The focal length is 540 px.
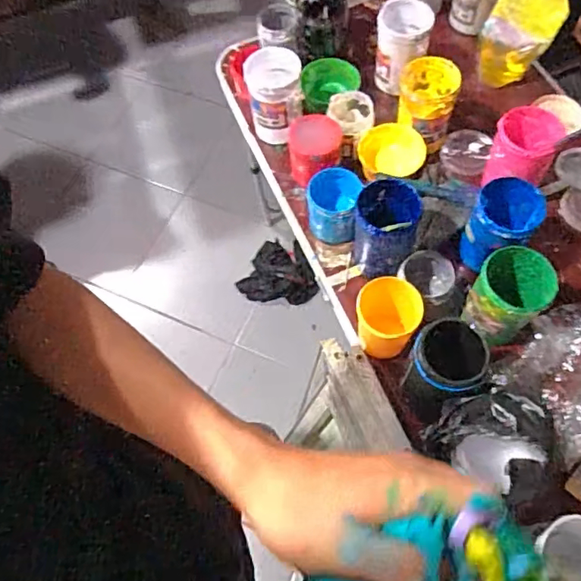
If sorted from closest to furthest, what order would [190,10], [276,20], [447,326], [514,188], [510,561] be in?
1. [510,561]
2. [447,326]
3. [514,188]
4. [276,20]
5. [190,10]

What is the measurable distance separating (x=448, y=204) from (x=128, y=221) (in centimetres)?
120.9

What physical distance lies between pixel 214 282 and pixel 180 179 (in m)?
0.59

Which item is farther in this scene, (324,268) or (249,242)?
(249,242)

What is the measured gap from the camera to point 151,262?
171.0 centimetres

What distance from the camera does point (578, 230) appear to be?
87.8 cm

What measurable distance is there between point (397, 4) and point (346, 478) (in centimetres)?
89.8

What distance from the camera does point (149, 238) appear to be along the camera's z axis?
1.75 metres

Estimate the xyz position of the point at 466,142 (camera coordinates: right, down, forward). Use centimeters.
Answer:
(32.4, -27.3, 96.2)

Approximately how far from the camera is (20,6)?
185.6cm

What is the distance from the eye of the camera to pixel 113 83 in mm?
2029

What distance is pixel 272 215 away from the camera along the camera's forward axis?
5.518 feet

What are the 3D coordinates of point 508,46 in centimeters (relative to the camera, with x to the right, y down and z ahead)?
(40.1, -44.8, 94.9)

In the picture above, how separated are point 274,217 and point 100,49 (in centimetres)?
99.5

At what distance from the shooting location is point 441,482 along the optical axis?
0.28 meters

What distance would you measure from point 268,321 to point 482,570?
1.37m

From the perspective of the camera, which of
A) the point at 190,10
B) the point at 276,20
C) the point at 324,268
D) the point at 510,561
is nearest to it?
the point at 510,561

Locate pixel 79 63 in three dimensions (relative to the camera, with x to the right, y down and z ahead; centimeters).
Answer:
(-78.8, -84.9, 198.1)

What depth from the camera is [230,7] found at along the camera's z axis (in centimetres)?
210.9

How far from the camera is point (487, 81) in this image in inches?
40.16

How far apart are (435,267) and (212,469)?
582 millimetres

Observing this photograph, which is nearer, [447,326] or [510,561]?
[510,561]

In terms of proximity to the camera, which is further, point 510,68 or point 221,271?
point 221,271
